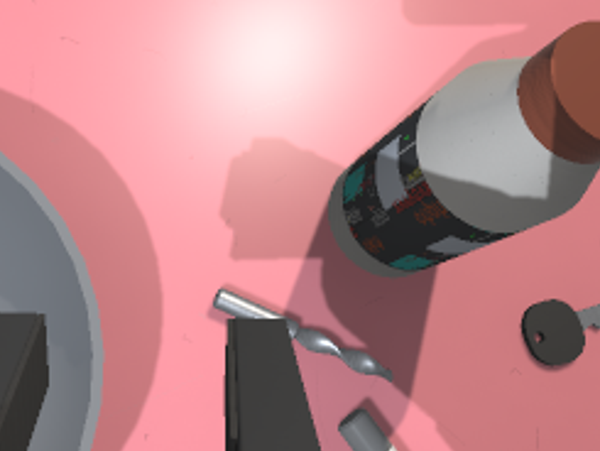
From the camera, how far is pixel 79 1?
27.1 cm

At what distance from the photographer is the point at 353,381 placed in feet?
0.884

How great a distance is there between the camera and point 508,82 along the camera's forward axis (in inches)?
7.48

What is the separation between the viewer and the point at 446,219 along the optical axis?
21.7cm

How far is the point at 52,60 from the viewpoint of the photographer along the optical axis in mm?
263

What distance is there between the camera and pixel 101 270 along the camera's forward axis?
251 millimetres
